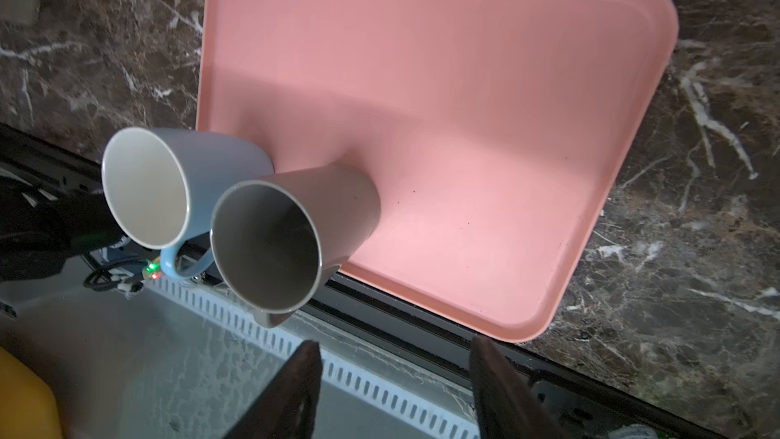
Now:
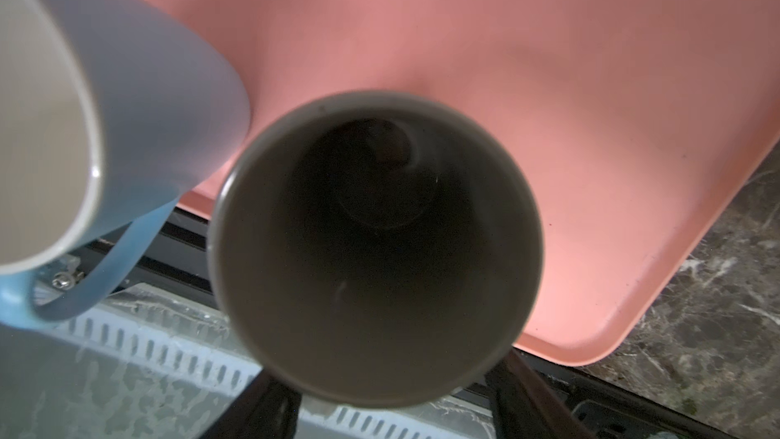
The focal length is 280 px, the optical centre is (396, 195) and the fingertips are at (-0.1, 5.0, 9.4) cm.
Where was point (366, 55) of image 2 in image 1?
[328, 130]
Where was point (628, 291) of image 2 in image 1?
[553, 276]
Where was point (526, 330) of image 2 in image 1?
[473, 311]
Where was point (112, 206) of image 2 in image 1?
[194, 224]
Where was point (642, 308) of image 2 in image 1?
[562, 289]
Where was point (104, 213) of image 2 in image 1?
[191, 227]
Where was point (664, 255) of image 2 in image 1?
[574, 241]
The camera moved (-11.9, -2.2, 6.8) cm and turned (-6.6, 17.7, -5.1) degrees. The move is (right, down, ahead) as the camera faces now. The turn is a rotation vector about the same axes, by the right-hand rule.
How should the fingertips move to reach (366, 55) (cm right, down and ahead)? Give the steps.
In image 1: (328, 130)
Lens distortion: small
Corrected for the turn = (328, 130) rotated by (6.6, -17.7, 5.1) degrees = (230, 72)
Parallax in x = 230 − 366 = -136 px
Pixels from centre = 230 − 396 = -166 px
Depth = (focal length × move right − pixels from centre × move ahead) ÷ parallax = (280 × (-11.9) − (-166) × 6.8) ÷ (-136) = (-3332 − (-1128.8)) ÷ (-136) = -2203.2 ÷ (-136) = 16.2 cm
Right of the camera ≈ -1.8 cm
Down from the camera ≈ -7.6 cm
Offset = (right, down, depth) − fingertips = (-1.8, -7.6, 16.2) − (-0.1, 5.0, 9.4) = (-1.7, -12.6, 6.8) cm
If I closed now, would that point be between the fingertips? no
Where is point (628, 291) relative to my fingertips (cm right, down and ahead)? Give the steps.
In image 1: (553, 276)
Lens distortion: small
Corrected for the turn = (553, 276) rotated by (6.6, -17.7, 5.1) degrees = (446, 243)
Parallax in x = 446 − 628 = -182 px
Pixels from centre = 446 − 396 = 50 px
Depth = (focal length × move right − pixels from centre × move ahead) ÷ parallax = (280 × (-11.9) − 50 × 6.8) ÷ (-182) = (-3332 − 340) ÷ (-182) = -3672 ÷ (-182) = 20.2 cm
Right of the camera ≈ 16.8 cm
Down from the camera ≈ 6.5 cm
Offset = (right, down, depth) − fingertips = (16.8, 6.5, 20.2) − (-0.1, 5.0, 9.4) = (16.9, 1.5, 10.8) cm
If I closed now, would that point be between the fingertips? no
